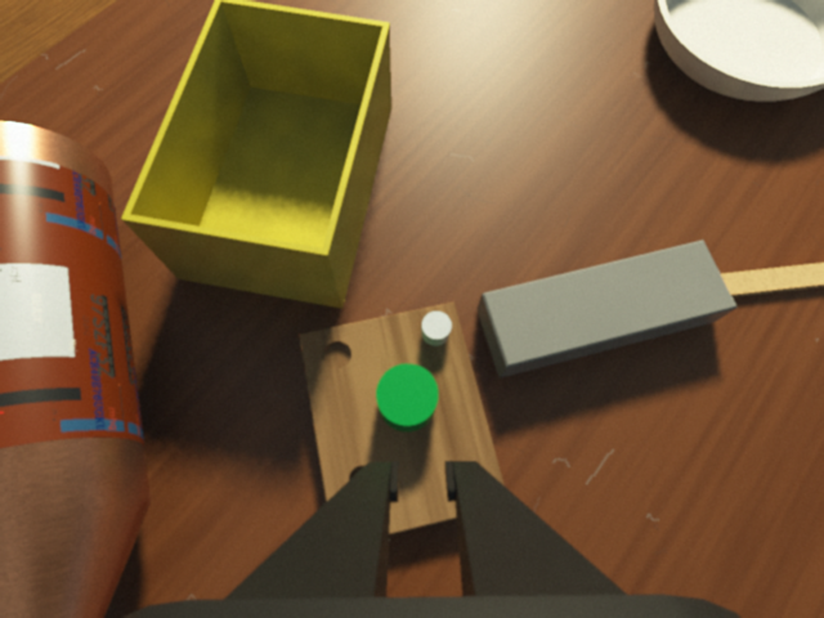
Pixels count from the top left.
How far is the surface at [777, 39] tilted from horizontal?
0°
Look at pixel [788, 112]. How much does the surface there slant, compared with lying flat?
0°
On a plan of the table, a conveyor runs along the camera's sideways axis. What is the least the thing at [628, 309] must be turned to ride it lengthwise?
15°
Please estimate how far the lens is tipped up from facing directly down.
21°
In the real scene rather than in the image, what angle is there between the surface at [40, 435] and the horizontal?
35°
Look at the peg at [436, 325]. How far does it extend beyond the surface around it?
0.9 cm
